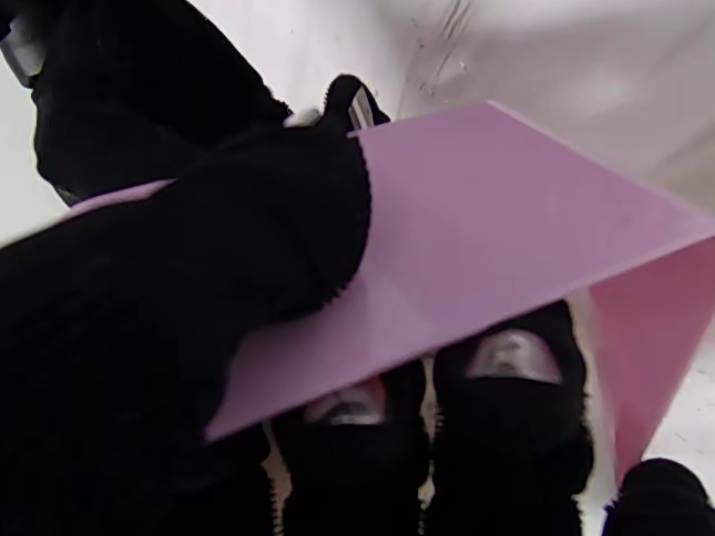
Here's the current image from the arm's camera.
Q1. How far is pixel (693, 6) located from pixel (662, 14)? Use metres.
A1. 0.010 metres

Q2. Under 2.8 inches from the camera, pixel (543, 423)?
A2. Nope

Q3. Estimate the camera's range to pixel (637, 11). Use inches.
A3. 8.0 inches

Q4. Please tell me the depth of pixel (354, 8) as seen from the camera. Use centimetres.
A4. 30.1 centimetres

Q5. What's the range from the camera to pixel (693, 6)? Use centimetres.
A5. 19.0 centimetres

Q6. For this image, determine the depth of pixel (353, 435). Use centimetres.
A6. 9.0 centimetres

